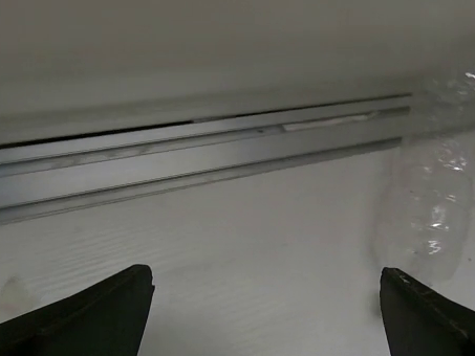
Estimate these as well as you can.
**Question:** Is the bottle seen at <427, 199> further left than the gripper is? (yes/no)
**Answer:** No.

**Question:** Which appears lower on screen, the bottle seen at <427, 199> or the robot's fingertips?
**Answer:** The robot's fingertips.

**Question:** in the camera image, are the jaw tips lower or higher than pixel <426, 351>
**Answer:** Higher.

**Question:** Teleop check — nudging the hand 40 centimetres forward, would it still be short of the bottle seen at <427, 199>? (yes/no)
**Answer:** No.

